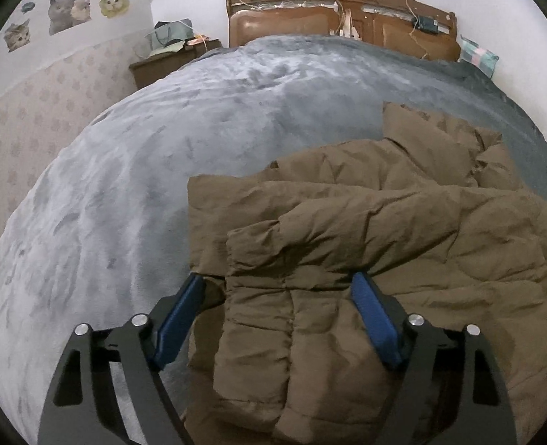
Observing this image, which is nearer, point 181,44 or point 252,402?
point 252,402

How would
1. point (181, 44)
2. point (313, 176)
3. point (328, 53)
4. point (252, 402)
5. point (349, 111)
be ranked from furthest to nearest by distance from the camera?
point (181, 44), point (328, 53), point (349, 111), point (313, 176), point (252, 402)

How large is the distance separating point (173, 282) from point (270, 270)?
3.19 inches

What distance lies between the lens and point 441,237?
0.105 m

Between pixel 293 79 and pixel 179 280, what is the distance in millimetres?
527

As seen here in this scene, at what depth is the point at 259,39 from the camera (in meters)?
1.036

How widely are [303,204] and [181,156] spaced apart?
198 millimetres

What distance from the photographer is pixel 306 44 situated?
2.990ft

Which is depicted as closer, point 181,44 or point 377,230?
point 377,230

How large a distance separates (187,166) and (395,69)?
92.2 cm

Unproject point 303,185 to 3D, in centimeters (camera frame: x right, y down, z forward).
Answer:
(1.8, -2.2, 13.2)

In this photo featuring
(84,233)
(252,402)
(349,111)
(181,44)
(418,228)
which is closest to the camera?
(252,402)

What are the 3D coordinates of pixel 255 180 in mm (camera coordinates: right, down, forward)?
(-11, -25, 133)

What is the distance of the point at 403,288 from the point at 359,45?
140.4 cm

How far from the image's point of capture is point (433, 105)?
400mm

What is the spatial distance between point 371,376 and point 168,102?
540 millimetres

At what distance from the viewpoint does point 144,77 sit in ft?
4.242

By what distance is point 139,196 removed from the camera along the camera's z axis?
21.0 centimetres

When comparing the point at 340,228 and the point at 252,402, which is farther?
the point at 340,228

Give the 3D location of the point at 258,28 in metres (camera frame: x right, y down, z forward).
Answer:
(-0.117, -1.431, 1.188)

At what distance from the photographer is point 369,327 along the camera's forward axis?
0.264 feet

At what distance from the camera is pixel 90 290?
0.453 ft

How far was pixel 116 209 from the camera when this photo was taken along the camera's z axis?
0.199 meters
